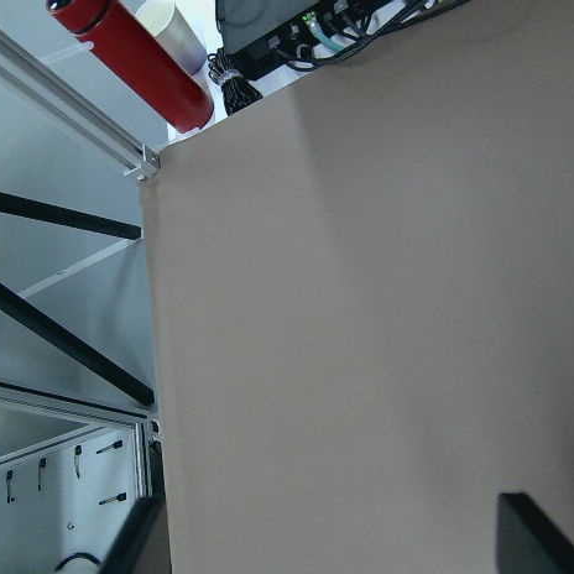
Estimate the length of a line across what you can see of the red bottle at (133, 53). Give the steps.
True size ≈ 5.9 cm
Edge pixels: (115, 73), (150, 35)
Size in pixels = √((150 − 115)² + (73 − 35)²) = 52 px
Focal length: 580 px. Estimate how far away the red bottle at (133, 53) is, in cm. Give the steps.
Depth = focal length × true size ÷ size in pixels = 580 × 5.9 ÷ 52 = 65.8 cm
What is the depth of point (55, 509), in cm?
159.5
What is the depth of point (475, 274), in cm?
47.0
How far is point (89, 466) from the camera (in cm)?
159.0
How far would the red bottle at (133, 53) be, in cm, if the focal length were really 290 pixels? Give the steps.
Depth = focal length × true size ÷ size in pixels = 290 × 5.9 ÷ 52 = 32.9 cm
